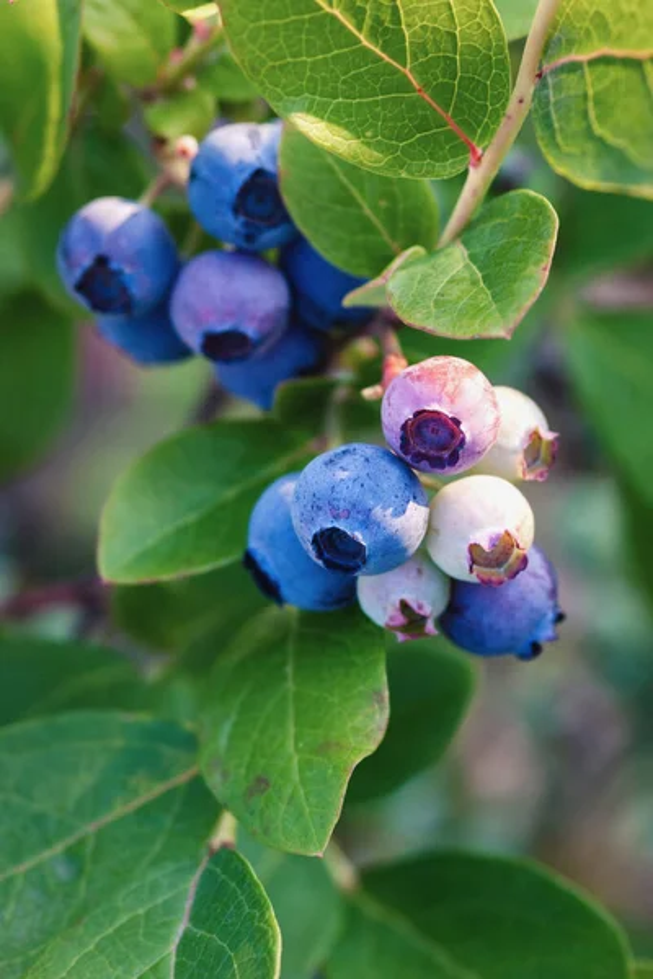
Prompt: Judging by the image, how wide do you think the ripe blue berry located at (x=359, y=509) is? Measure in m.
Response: About 0.014 meters, judging by the image.

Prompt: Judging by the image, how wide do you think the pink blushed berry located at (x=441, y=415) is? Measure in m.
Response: About 0.012 meters, judging by the image.

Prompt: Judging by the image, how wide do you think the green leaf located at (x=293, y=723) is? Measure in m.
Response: About 0.020 meters, judging by the image.

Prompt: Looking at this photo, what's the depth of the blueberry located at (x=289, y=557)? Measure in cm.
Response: Close to 18.5 centimeters.

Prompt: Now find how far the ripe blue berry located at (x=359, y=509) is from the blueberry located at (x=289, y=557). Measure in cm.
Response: Straight line: 1.7 centimeters.

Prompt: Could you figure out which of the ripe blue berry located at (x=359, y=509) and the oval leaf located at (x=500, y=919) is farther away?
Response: That's the oval leaf.

